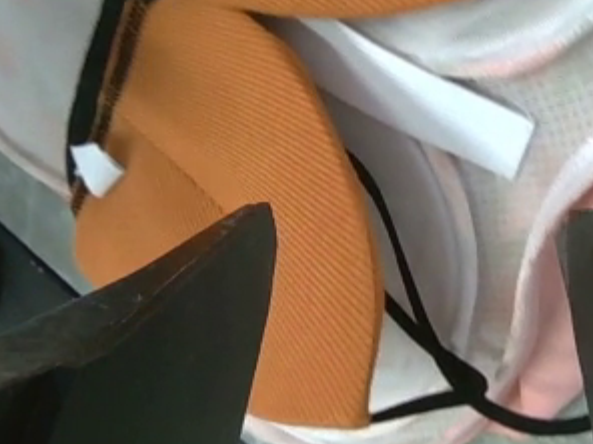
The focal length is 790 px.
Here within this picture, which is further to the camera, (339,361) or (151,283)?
(339,361)

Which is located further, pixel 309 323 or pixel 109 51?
pixel 109 51

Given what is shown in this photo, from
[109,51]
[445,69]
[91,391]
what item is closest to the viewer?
[91,391]

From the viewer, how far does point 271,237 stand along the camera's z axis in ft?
0.503

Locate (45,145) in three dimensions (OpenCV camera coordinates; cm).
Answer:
(-11.4, -3.7, 38.8)

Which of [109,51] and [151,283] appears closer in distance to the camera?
[151,283]

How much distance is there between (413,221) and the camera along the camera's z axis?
242mm

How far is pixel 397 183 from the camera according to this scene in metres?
0.240

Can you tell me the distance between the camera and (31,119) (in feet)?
1.264

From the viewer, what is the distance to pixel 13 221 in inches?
18.26

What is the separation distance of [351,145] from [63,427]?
17.7cm

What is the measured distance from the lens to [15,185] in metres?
0.446

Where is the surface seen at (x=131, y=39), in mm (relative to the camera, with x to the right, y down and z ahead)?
(-51, -58, 255)

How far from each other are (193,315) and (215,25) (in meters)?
0.135

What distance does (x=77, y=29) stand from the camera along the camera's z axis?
0.337 m

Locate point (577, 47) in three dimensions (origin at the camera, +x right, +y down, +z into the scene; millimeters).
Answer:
(68, -42, 182)

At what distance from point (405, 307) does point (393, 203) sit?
35mm

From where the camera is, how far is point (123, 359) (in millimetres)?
89

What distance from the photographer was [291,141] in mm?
219

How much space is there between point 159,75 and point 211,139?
0.089ft

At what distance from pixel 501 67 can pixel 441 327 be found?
0.090 metres

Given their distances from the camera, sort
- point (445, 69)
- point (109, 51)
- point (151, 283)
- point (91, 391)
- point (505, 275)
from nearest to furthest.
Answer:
point (91, 391), point (151, 283), point (445, 69), point (505, 275), point (109, 51)

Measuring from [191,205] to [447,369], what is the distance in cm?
9.5
